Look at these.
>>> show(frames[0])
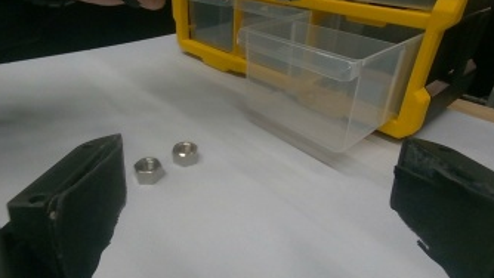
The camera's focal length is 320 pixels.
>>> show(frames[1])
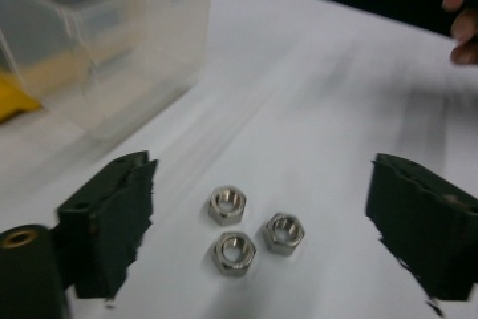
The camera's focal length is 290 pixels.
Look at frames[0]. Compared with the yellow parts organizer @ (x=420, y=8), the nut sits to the left in the photo.
